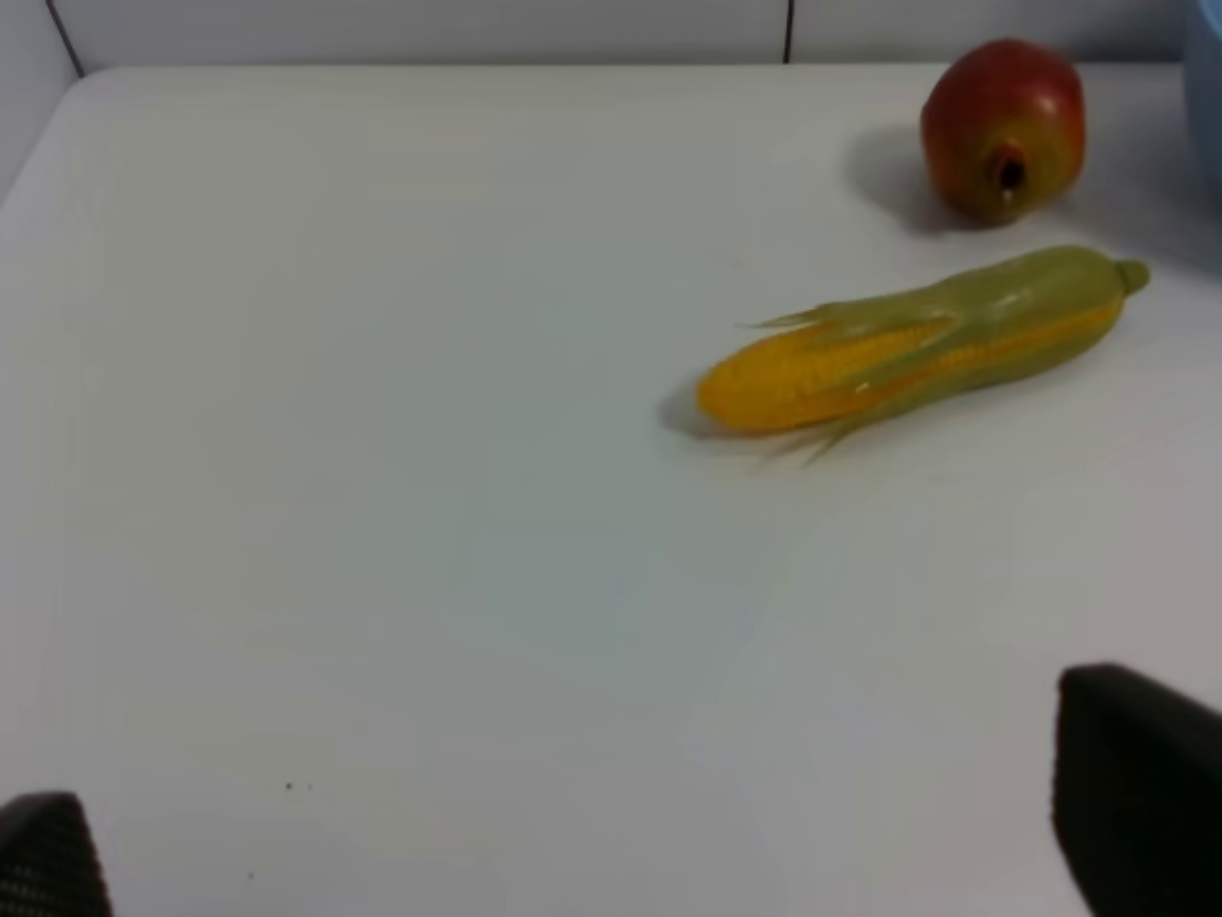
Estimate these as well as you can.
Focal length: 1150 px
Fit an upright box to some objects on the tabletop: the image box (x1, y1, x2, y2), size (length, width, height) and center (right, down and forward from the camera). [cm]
1. yellow corn cob: [699, 246, 1148, 436], [18.0, 3.4, 4.1], [12.1, -3.9, 43.6] cm

